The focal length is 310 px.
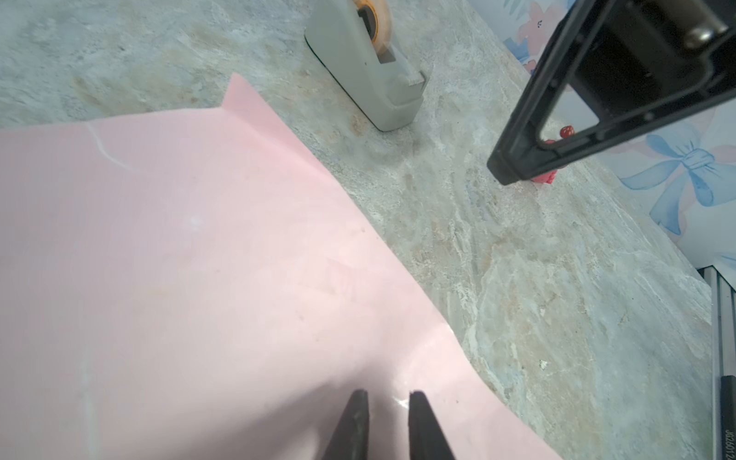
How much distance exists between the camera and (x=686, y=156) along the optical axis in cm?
42.1

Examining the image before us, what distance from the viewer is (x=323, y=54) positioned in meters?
0.28

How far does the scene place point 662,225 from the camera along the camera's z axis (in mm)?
470

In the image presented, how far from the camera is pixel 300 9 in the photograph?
0.30 m

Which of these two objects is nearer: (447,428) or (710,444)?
(447,428)

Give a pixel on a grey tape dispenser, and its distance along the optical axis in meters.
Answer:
[361,51], 0.253 meters

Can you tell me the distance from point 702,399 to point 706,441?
4.2 centimetres

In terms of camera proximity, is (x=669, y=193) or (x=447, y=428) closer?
(x=447, y=428)

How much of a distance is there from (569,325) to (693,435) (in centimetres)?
15.9

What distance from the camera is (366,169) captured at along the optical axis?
0.813ft

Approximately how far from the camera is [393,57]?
0.27 metres

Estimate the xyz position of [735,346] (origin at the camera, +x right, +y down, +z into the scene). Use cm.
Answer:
(47.8, 14.1, 36.6)

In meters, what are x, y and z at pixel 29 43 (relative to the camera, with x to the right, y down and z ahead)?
(-0.189, -0.098, 0.188)

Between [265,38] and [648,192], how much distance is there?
587 mm

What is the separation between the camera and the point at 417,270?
0.22 m

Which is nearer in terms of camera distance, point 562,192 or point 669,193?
point 562,192

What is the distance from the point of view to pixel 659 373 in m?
0.28

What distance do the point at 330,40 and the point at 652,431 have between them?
0.42m
